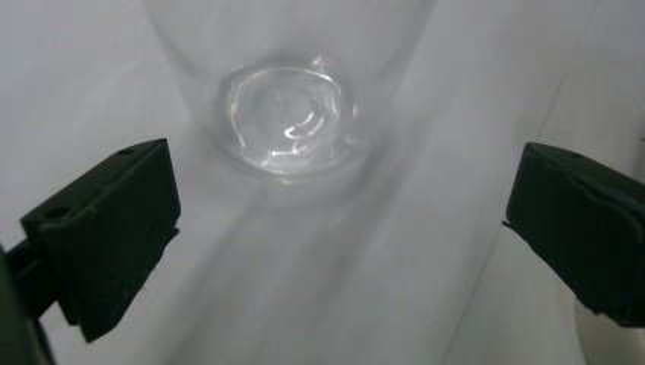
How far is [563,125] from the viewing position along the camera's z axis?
16.8 cm

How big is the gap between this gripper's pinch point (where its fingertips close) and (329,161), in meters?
0.039

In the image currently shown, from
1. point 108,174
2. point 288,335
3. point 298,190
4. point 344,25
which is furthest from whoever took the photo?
point 344,25

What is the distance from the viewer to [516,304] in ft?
0.413

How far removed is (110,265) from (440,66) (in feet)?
0.572

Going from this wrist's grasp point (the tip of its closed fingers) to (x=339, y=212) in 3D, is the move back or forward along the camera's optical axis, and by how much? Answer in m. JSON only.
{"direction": "forward", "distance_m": 0.029}

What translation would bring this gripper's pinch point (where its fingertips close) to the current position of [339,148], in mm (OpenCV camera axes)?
(3, -11, 42)

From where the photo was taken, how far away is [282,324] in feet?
0.382

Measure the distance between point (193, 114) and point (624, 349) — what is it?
0.641ft

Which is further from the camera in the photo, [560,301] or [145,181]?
[560,301]

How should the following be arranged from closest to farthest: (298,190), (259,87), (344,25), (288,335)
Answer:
(288,335) → (298,190) → (259,87) → (344,25)

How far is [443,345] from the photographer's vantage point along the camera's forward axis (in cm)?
11.8

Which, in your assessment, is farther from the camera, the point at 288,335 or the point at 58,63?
the point at 58,63

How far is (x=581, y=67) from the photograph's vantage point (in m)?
0.189

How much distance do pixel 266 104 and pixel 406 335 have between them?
0.375ft

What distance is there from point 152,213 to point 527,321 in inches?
5.26

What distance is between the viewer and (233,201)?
0.134 m

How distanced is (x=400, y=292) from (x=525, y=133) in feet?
0.344

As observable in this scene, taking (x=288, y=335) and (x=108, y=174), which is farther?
(x=288, y=335)

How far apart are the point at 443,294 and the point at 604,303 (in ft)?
0.217

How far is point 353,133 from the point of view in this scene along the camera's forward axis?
154 millimetres

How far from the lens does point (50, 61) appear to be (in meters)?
0.153

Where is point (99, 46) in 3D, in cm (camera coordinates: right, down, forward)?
(-10.9, -6.7, 16.0)

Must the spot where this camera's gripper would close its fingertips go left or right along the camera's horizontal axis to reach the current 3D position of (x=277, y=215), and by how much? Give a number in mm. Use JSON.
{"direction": "left", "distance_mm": 23}

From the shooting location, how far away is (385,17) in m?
0.191

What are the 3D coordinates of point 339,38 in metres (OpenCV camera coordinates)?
(0.009, -0.079, 0.180)

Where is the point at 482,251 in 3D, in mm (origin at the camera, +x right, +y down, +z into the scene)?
(65, 28, 134)
